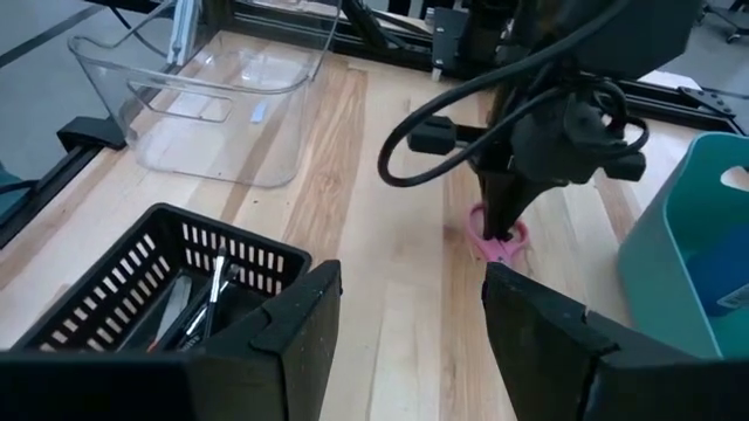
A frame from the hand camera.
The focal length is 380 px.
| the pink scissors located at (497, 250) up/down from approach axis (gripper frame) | Down 94 mm. |
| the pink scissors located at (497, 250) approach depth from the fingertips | 206 mm. |
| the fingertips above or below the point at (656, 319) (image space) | Above. |
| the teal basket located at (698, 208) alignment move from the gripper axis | Right 274 mm / down 58 mm. |
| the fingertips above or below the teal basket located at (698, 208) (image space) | Below. |
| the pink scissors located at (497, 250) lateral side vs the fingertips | Right. |
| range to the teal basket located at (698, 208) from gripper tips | 353 mm. |
